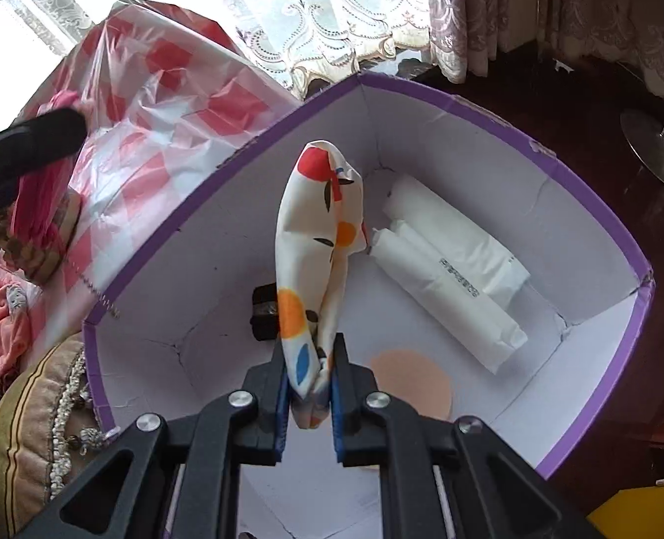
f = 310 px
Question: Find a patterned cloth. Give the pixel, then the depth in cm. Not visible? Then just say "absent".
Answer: <318, 245>, 11.8 cm

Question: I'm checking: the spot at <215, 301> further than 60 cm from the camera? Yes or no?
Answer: No.

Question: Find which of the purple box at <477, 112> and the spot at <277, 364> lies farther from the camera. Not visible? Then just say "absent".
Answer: The purple box at <477, 112>.

